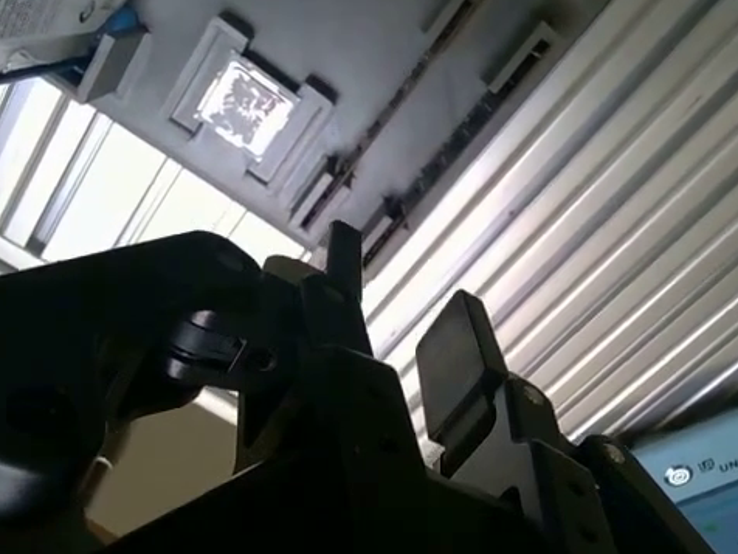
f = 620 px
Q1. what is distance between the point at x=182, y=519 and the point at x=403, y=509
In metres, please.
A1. 0.025 m

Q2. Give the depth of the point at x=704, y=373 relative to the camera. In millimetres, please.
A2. 378 mm

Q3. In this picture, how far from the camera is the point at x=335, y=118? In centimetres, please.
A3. 30.1 cm

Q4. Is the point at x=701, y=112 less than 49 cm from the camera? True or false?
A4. true

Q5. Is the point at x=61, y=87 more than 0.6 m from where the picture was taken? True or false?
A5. false

